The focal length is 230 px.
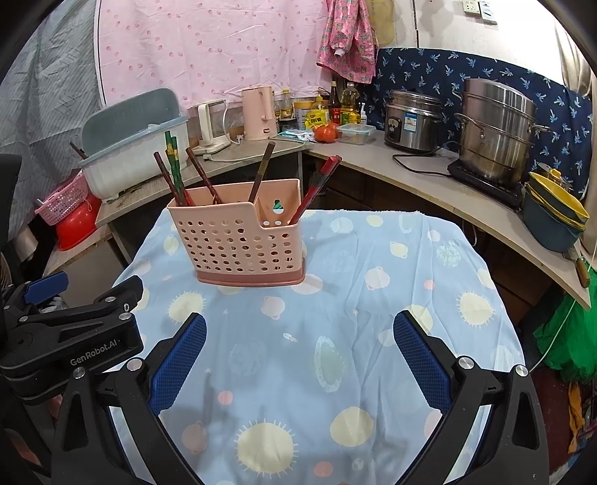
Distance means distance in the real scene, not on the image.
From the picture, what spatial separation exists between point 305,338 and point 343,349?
0.050 meters

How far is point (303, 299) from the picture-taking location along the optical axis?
331 mm

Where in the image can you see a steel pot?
(496,127)

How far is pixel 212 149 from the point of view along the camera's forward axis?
2.578 ft

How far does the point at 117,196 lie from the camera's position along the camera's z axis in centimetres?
57.9

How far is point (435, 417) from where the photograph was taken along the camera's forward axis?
17.6 cm

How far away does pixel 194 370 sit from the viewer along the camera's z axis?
0.247 meters

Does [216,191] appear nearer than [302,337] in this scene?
No

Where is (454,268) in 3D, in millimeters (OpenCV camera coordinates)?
(269, 30, 338)

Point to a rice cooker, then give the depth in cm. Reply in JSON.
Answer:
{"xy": [412, 119], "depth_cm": 71.6}

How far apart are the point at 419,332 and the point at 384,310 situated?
237mm

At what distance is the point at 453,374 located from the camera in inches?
2.17

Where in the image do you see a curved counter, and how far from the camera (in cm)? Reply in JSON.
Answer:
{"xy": [428, 180], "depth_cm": 60.3}

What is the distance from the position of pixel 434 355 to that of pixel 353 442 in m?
0.194

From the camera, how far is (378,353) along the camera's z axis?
0.830ft

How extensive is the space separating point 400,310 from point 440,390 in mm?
262

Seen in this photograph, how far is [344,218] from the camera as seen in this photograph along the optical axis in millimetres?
464

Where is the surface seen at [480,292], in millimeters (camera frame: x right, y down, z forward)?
(293, 68, 290)

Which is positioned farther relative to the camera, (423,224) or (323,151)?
(323,151)

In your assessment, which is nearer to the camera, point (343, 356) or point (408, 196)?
point (343, 356)
